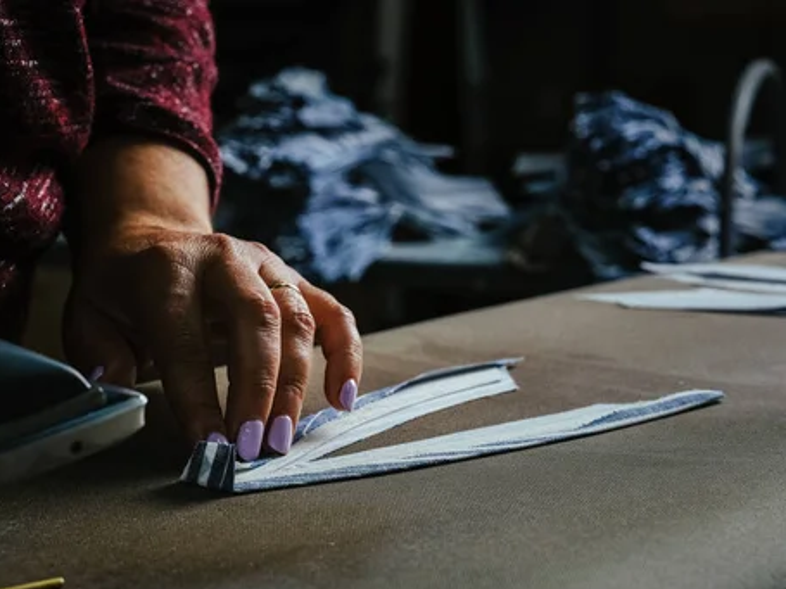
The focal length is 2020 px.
farther from camera (the metal rod vs the folded fabric piece seen at (425,451)): The metal rod.
lens-to-point (45,66) distance: 956 mm.
line length the folded fabric piece seen at (425,451) to the metal rod seen at (738,139): 941 mm.
range to point (132,513): 753 mm.
